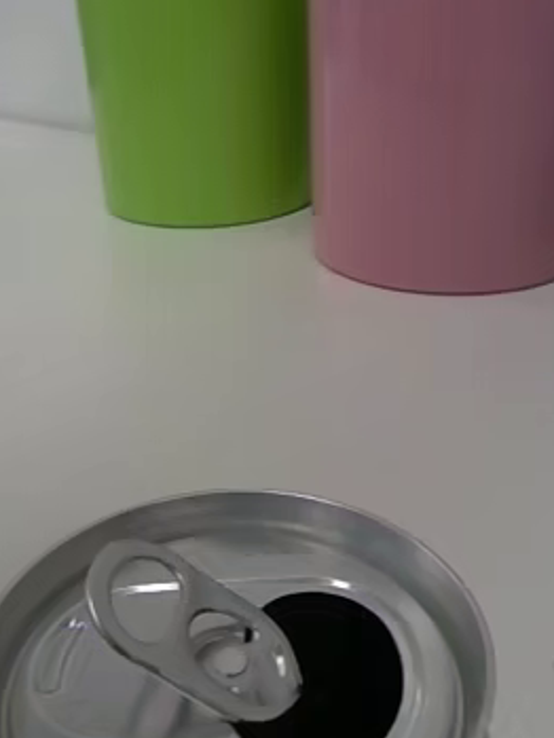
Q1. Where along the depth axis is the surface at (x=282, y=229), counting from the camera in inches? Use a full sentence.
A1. In this image, the depth of the surface at (x=282, y=229) is roughly 21.4 inches.

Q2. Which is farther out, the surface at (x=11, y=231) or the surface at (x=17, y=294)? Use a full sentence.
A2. Comparing the surface at (x=11, y=231) with the surface at (x=17, y=294), the object at greater depth is the surface at (x=11, y=231).

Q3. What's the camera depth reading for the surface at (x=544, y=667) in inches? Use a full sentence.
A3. From where the picture was taken, the surface at (x=544, y=667) is about 8.3 inches away.

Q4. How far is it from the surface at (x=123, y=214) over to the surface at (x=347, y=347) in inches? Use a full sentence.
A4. From the surface at (x=123, y=214) to the surface at (x=347, y=347) it is 9.7 inches.

